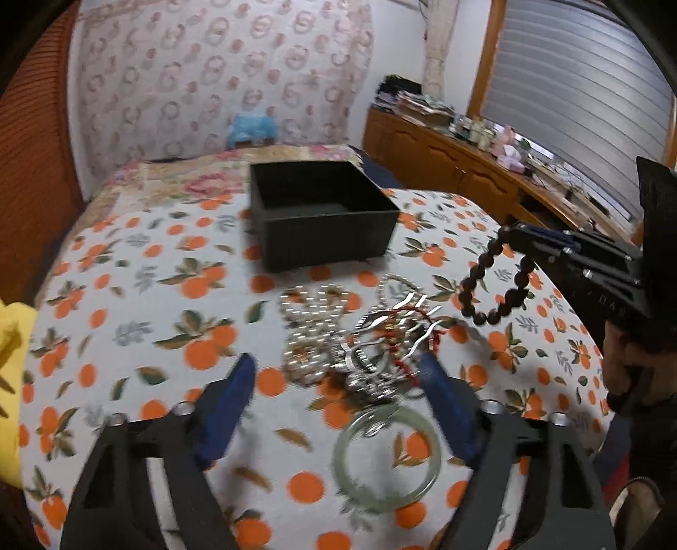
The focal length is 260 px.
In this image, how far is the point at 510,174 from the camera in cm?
104.4

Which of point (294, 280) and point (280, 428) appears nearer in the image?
point (280, 428)

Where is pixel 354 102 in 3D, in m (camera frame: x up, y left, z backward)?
(1.589, -0.138, -1.818)

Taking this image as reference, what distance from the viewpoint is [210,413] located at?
0.071 metres

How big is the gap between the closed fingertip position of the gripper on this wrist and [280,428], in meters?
0.065

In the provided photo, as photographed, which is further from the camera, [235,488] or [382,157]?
[382,157]

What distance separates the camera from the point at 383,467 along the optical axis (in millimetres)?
134

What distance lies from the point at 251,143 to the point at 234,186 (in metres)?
0.959

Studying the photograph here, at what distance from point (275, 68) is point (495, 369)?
2.177 metres

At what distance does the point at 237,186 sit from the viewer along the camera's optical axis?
93.4 cm

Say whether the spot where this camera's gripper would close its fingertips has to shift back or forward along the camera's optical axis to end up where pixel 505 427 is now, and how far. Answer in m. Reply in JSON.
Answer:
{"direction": "back", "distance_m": 0.070}

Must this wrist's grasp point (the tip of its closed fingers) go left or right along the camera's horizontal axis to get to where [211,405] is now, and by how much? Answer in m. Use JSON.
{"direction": "left", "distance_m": 0.043}

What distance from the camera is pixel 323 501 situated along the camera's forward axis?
11.4cm

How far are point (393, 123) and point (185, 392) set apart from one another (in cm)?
213.9

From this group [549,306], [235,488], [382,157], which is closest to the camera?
[235,488]

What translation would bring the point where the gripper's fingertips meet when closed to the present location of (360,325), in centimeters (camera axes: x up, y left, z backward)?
(0.6, -1.7, -7.0)

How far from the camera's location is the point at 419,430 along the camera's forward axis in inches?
6.04

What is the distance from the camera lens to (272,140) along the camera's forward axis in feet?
5.578

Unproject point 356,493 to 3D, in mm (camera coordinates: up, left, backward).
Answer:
(-122, -11, -119)

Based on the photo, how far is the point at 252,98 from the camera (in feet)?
4.951

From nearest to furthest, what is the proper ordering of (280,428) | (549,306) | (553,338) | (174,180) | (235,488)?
1. (235,488)
2. (280,428)
3. (553,338)
4. (549,306)
5. (174,180)

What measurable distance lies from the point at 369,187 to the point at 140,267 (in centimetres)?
26.1

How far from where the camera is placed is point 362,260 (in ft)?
0.868

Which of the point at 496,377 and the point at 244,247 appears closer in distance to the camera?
the point at 496,377

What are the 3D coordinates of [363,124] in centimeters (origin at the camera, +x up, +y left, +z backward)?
(147.5, -22.8, -200.4)

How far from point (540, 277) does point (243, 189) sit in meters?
0.991

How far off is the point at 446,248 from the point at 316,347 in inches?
8.72
